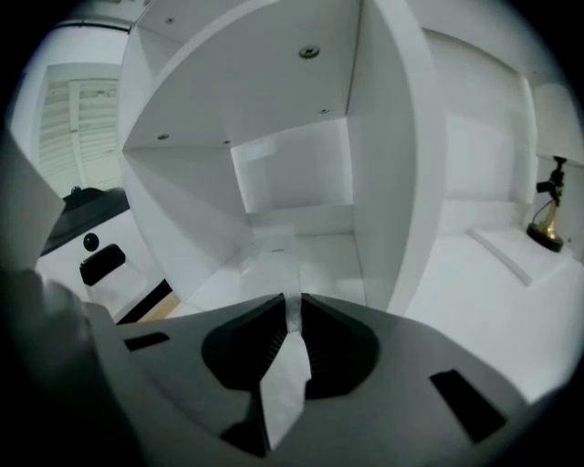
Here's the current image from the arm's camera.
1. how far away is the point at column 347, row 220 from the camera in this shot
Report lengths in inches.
11 inches.
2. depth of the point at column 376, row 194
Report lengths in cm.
10 centimetres.
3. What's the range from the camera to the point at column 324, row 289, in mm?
170 millimetres.
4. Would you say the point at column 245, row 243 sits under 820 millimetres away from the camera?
Yes.
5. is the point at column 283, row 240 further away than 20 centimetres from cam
Yes.
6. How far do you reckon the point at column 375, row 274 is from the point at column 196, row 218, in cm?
27 centimetres.
